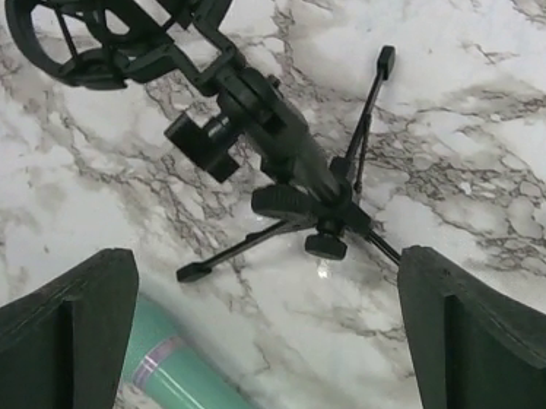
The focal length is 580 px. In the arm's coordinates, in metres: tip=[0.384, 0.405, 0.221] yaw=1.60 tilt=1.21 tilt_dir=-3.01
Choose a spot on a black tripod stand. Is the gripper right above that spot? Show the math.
Black tripod stand: at (279, 177)
Spot straight below the gripper: (370, 329)
Error right in the picture ≈ -0.010 m
Error up in the picture ≈ 0.041 m
Picture right, in the arm's axes = (cos(yaw), sin(yaw)) = (cos(1.60), sin(1.60)) = (-0.029, 1.000)
Picture up, in the arm's axes = (-sin(yaw), cos(yaw)) = (-1.000, -0.029)
Move = error right × picture right + error up × picture up = -0.010 × (-0.029, 1.000) + 0.041 × (-1.000, -0.029) = (-0.041, -0.011) m
Goal = tip + move = (0.384, 0.405) + (-0.041, -0.011) = (0.343, 0.394) m
Distance to move = √((-0.041)² + (-0.011)²) = 0.042 m
Lined up (within 0.02 m)? 0.042 ≥ 0.02, so no
